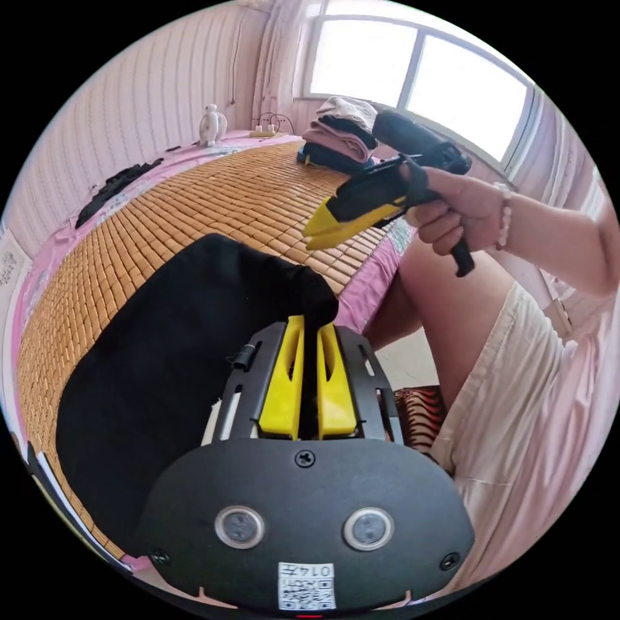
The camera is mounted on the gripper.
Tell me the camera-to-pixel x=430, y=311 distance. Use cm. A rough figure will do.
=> about 28 cm
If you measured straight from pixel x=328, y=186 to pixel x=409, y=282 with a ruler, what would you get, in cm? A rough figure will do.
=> about 42 cm
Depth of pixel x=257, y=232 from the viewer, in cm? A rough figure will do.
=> about 35 cm
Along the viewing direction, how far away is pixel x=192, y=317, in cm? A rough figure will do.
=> about 22 cm
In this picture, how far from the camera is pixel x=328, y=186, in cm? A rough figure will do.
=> about 51 cm
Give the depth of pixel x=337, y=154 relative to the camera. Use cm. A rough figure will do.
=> about 54 cm
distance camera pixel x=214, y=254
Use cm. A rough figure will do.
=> about 27 cm
